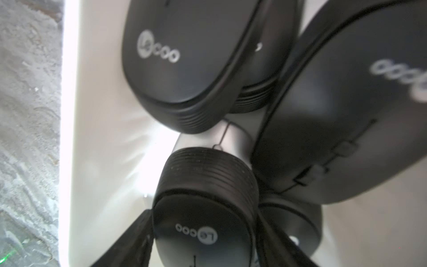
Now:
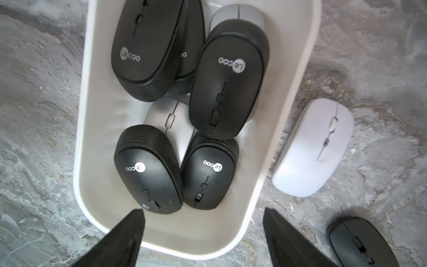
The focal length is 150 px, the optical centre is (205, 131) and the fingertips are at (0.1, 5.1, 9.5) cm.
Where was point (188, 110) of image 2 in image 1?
[250, 146]
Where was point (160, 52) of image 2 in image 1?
[224, 46]
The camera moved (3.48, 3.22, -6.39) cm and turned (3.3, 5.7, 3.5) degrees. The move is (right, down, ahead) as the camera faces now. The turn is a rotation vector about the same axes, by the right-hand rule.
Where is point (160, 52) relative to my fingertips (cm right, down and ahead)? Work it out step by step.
In image 1: (224, 46)
Lens distortion: small
With the camera's turn undone = (224, 46) rotated by (-3.3, -5.7, -3.5) degrees = (204, 57)
Disparity in x = 204 − 160 = 44 px
Pixels from centre = 204 − 205 = -1 px
Depth = (focal length × move right − pixels from centre × move ahead) ÷ disparity = (150 × 3.48 − (-1) × (-6.39)) ÷ 44 = (522 − 6.39) ÷ 44 = 515.61 ÷ 44 = 11.7 cm
Right of the camera ≈ -3.5 cm
Down from the camera ≈ -5.8 cm
From the fingertips = (right, down, depth) − fingertips = (-3.5, -5.8, 11.7) − (0.1, 5.1, 9.5) = (-3.6, -10.9, 2.2) cm
Would closing now pinch that exact spot? no
